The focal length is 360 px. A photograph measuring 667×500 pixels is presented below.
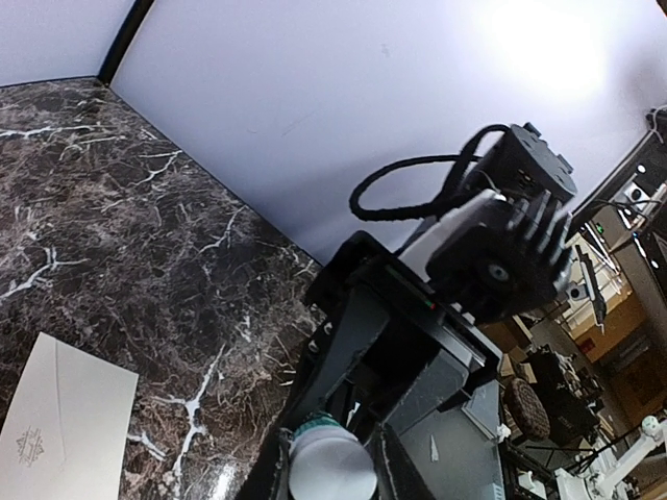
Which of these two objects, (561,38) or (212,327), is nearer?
(212,327)

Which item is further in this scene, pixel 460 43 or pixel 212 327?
pixel 460 43

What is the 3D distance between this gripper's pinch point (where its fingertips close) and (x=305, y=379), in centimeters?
7.1

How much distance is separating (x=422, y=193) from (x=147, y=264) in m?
0.51

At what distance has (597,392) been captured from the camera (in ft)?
8.94

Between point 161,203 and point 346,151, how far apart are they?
0.36 metres

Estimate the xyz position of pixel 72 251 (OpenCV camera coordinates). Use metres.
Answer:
(-0.293, 0.000, 0.344)

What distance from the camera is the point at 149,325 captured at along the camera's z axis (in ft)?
1.19

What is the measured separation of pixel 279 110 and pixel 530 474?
968 mm

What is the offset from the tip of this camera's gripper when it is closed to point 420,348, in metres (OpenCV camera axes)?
(0.042, -0.009, 0.066)

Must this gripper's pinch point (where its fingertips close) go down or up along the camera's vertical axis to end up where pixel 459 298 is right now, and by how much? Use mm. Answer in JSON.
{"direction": "up", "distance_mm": 30}

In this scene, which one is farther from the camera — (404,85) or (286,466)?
(404,85)

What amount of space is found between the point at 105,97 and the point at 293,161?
0.43 metres

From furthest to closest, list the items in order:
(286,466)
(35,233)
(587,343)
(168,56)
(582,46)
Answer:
(587,343), (168,56), (582,46), (35,233), (286,466)

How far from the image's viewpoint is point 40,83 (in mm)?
472

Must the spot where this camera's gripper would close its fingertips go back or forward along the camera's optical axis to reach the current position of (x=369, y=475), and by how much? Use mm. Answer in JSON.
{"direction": "back", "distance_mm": 26}

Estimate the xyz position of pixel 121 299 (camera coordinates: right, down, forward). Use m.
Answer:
(-0.229, 0.054, 0.356)

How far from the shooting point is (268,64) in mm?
629

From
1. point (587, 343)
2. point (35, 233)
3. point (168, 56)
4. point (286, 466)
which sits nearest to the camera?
point (286, 466)

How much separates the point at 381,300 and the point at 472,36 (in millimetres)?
611

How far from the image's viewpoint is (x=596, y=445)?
9.050 feet

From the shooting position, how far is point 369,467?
0.07 meters

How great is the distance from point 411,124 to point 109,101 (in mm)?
604

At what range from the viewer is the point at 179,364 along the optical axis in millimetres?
355

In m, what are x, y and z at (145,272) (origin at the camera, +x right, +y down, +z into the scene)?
(-0.223, 0.026, 0.407)

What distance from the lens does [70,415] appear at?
233 mm

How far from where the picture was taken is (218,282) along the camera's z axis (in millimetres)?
484
